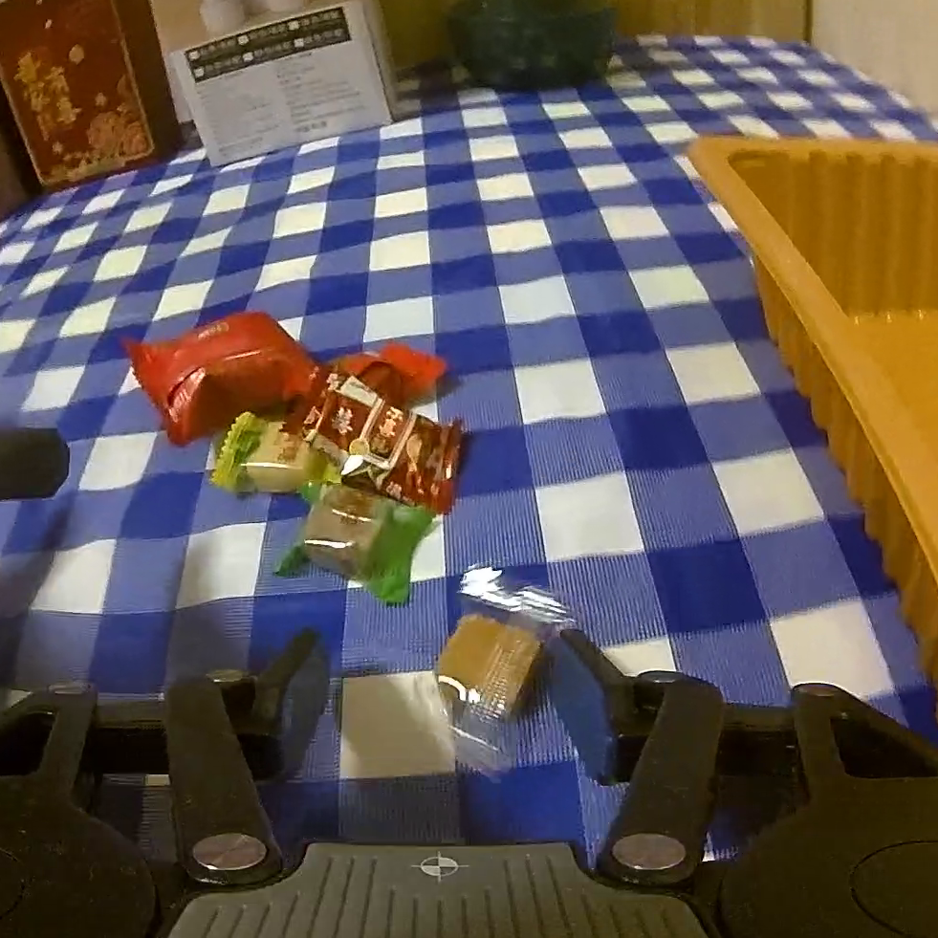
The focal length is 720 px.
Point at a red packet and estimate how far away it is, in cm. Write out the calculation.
Position in the image: (229, 367)
Opposite edges: (148, 395), (294, 340)
Apparent size = √((294 − 148)² + (395 − 340)²) = 156 px
True size ≈ 5.5 cm
Distance from the camera = focal length × true size / apparent size = 720 × 5.5 / 156 = 25.4 cm
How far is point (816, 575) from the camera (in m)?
0.171
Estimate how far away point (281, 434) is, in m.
0.224
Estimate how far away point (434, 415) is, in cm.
23.7
